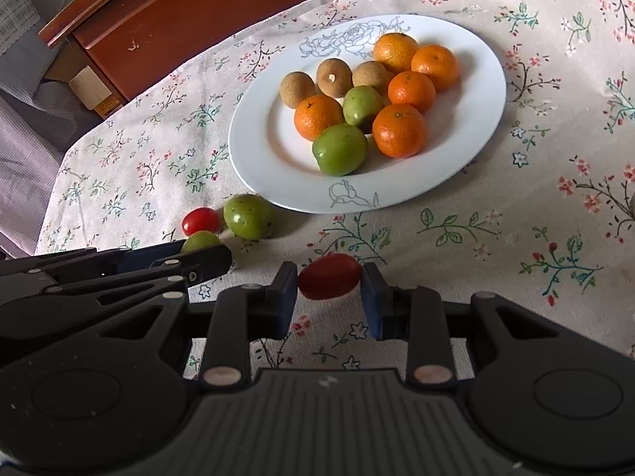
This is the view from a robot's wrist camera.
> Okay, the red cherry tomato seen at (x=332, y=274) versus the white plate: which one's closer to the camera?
The red cherry tomato
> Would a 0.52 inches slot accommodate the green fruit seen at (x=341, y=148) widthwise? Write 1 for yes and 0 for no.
0
